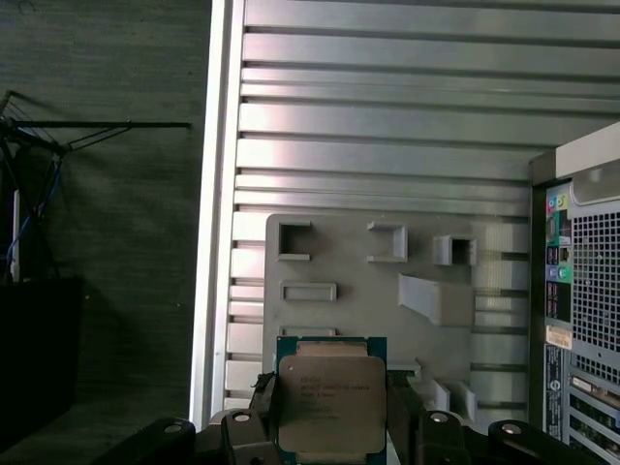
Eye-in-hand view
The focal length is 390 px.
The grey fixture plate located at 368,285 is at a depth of 15.9 inches.
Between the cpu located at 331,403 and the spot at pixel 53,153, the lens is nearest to the cpu located at 331,403.
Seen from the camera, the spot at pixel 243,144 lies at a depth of 16.6 inches.
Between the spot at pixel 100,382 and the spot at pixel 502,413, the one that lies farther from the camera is the spot at pixel 100,382.
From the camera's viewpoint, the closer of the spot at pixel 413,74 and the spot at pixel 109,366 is the spot at pixel 413,74.
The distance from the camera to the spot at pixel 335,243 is 16.0 inches.
